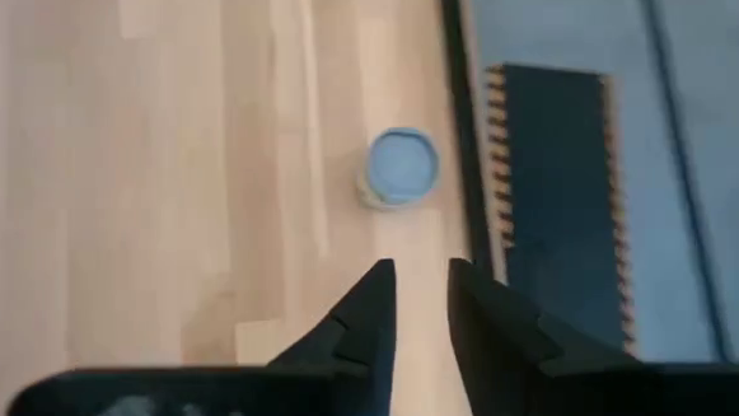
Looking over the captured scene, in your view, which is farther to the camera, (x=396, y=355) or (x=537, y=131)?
(x=537, y=131)

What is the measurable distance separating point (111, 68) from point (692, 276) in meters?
1.814

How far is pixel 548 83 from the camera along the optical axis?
142.5 centimetres

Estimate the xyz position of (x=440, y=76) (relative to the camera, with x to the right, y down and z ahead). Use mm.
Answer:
(81, -148, 460)

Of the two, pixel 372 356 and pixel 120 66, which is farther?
pixel 120 66

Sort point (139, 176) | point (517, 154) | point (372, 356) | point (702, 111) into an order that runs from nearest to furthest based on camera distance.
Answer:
1. point (372, 356)
2. point (139, 176)
3. point (517, 154)
4. point (702, 111)

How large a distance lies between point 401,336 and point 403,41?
320 mm

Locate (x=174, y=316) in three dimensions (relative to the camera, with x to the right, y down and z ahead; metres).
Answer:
(-0.179, 0.099, 0.380)

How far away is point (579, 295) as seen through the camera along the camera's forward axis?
52.33 inches

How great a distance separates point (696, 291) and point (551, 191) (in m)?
0.684

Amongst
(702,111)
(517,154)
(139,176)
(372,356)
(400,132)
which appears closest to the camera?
(372,356)

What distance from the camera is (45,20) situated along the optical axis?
0.398 m

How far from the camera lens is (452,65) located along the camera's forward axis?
0.457m

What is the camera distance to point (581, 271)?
1.345m

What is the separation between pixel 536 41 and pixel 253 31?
1.328m

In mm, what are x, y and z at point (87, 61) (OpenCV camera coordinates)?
(-271, -140, 399)

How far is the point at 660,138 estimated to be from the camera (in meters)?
1.505

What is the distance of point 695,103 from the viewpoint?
155.4cm

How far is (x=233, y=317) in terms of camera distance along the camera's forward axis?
388 millimetres

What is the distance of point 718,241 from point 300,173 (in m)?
1.753

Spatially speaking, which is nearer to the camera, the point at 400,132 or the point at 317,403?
the point at 317,403

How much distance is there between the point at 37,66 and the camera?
0.391 m

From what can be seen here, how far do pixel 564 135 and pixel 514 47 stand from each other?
0.359 metres
